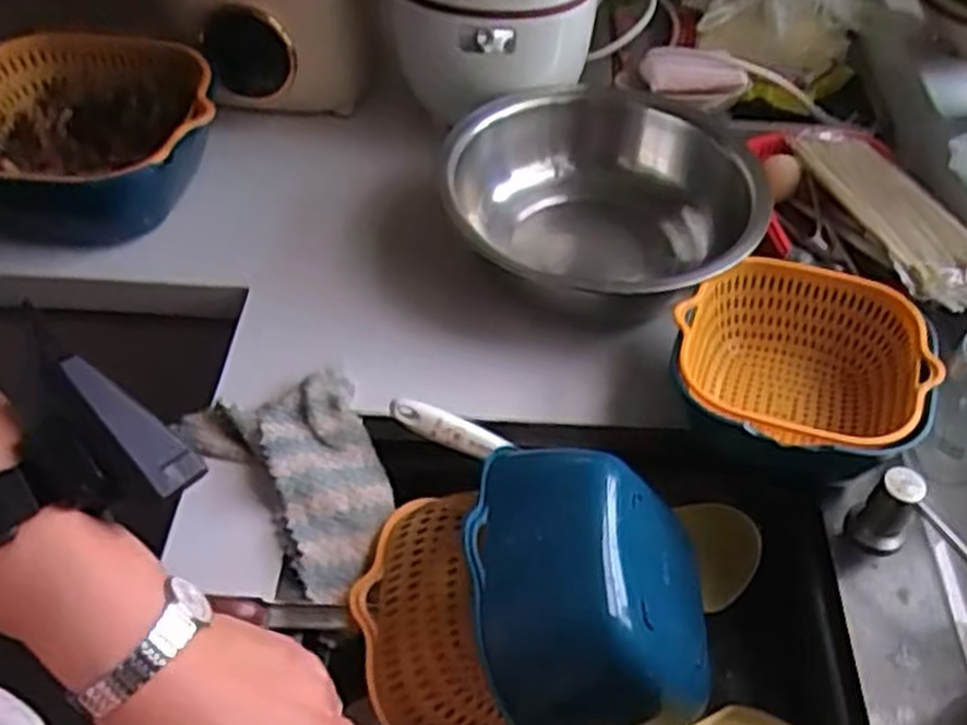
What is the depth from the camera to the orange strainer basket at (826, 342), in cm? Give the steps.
Opposite edges: (672, 317), (945, 375)
Real span parallel to the image plane ≈ 21.3 cm
Span in pixels = √((945 − 672)² + (375 − 317)²) = 279 px
Focal length ≈ 870 px
Depth = focal length × real span / span in pixels = 870 × 21.3 / 279 = 66.4 cm
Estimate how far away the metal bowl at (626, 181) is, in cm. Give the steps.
Opposite edges: (440, 191), (770, 199)
Real span parallel to the image plane ≈ 30.2 cm
Span in pixels = √((770 − 440)² + (199 − 191)²) = 330 px
Depth = focal length × real span / span in pixels = 870 × 30.2 / 330 = 79.6 cm
